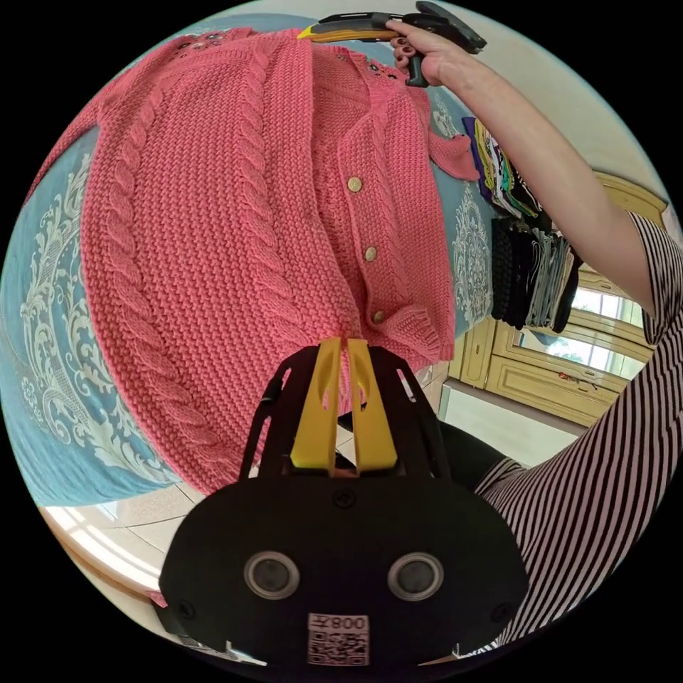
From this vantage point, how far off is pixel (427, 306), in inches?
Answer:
Its depth is about 13.3 inches.
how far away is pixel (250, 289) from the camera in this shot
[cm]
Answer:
Roughly 17.1 centimetres.
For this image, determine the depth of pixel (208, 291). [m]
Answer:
About 0.151 metres from the camera.
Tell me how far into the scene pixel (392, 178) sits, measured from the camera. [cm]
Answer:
About 22.6 centimetres.
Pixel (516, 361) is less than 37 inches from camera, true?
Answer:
No.
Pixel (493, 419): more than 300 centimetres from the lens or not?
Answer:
No.
